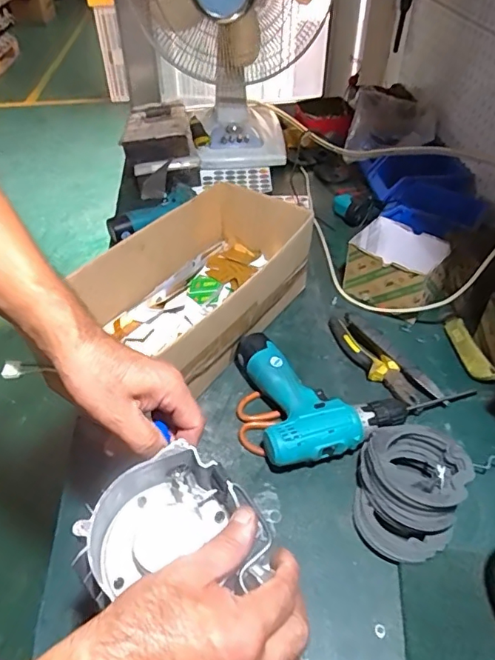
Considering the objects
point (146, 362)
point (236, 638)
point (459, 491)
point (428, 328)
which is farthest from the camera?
point (428, 328)

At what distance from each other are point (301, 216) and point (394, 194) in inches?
12.87

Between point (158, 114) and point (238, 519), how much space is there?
1.150m

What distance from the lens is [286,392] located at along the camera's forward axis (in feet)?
2.101

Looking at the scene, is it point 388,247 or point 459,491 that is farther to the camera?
point 388,247

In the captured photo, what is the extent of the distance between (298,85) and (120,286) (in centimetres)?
156.6

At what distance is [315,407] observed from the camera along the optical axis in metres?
0.623

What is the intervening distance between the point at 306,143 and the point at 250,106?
0.596 feet

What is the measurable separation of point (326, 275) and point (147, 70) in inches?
43.79

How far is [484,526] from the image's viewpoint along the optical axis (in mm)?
557

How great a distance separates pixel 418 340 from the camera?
77.2 cm

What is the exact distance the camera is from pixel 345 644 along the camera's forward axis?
0.479 meters

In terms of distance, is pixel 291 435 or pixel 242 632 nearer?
pixel 242 632

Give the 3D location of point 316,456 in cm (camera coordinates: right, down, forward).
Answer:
(8.1, 14.9, 58.6)

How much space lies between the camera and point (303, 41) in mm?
2147

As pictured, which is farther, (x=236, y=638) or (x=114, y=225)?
(x=114, y=225)

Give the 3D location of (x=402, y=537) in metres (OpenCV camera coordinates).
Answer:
(0.166, 0.222, 0.536)

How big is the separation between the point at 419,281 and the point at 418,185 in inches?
13.67

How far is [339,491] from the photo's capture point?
1.941ft

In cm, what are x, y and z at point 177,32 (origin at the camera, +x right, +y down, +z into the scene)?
(-14.5, -61.4, 100.2)

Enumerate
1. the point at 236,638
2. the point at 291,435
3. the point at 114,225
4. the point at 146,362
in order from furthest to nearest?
the point at 114,225
the point at 291,435
the point at 146,362
the point at 236,638

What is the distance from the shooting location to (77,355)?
0.387 m

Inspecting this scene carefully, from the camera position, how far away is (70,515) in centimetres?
55.5
